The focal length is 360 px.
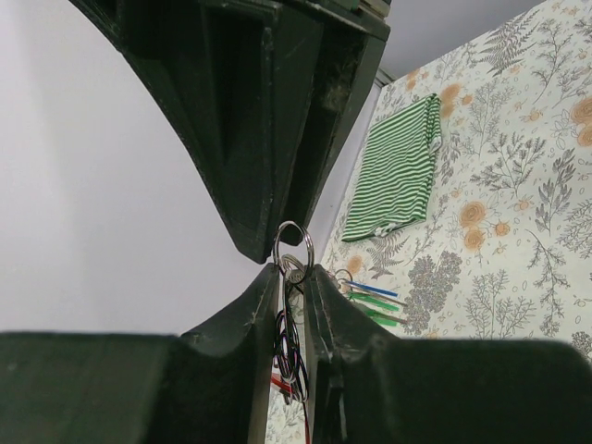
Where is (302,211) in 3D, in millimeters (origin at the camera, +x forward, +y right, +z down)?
(131, 1, -6)

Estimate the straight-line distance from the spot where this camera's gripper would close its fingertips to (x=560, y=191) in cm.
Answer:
41.5

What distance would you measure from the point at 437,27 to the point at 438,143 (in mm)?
294

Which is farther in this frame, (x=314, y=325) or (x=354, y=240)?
(x=354, y=240)

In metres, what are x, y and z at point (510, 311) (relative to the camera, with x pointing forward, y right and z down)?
(0.405, 0.241, 0.096)

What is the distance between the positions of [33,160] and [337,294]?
2.059 ft

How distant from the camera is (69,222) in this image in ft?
1.880

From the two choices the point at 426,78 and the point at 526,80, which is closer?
the point at 526,80

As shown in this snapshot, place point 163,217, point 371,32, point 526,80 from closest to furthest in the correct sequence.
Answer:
point 371,32
point 526,80
point 163,217

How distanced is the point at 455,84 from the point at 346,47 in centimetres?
65.1

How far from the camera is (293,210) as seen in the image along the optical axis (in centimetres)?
13.2

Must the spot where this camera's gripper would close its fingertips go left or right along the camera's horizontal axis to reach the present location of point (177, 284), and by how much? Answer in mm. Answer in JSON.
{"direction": "left", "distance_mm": 218}

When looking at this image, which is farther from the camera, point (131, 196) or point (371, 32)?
point (131, 196)

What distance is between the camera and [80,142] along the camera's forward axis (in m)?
0.584

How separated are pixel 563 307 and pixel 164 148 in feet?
2.077

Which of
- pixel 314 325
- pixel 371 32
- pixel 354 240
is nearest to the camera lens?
pixel 314 325

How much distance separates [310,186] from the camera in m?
0.127

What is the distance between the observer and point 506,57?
1.912ft

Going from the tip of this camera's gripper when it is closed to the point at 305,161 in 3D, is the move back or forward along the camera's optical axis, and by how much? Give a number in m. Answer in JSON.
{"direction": "back", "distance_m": 0.026}

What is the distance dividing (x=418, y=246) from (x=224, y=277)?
0.366 meters

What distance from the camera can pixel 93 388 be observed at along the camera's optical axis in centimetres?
3.0

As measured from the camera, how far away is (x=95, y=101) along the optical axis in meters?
0.598

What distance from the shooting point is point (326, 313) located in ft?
0.299

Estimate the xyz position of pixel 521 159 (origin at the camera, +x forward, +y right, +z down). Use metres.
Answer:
(0.477, 0.299, -0.090)

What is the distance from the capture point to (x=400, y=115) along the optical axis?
2.379 feet

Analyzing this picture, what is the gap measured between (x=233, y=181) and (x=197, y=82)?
0.032 metres

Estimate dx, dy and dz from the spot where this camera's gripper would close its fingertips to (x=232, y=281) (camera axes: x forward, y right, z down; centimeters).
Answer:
(55.9, -12.6, 8.9)
